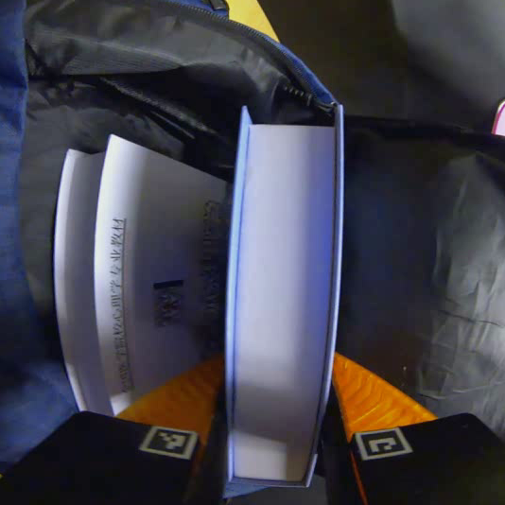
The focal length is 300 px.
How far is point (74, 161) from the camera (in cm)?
10.7
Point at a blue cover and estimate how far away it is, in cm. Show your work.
Position in the image: (282, 264)
Edges: (226, 300), (336, 304)
Apparent span = √((336 - 226)² + (304 - 300)²) = 110 px
Real span ≈ 3.3 cm
Depth = focal length · real span / apparent span = 300 · 3.3 / 110 = 9.0 cm
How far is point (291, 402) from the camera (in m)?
0.084
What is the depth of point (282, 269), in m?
0.088
